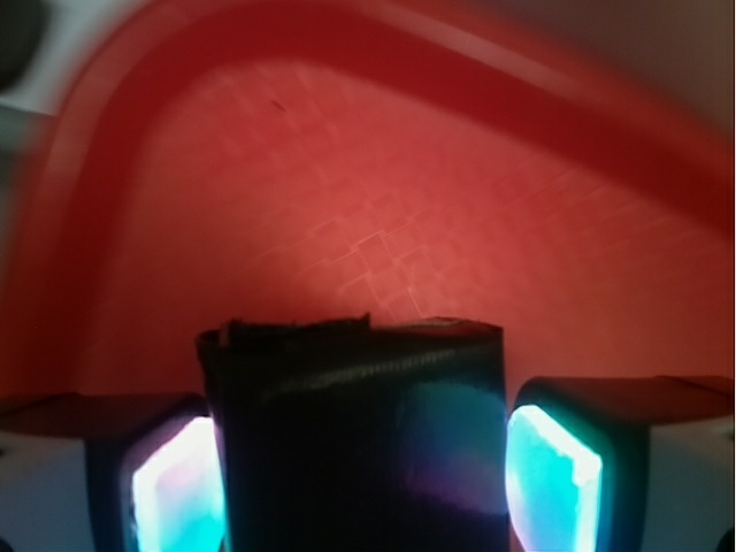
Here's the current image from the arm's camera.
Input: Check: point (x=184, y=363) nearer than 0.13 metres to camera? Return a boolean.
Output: true
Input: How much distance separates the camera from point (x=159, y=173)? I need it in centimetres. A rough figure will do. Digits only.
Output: 10
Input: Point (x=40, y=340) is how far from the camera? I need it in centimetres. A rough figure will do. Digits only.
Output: 9
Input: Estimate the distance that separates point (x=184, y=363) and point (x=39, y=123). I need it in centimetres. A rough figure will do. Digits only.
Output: 9
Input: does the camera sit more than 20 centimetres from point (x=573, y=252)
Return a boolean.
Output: false
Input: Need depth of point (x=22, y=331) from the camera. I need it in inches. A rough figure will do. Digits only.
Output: 3
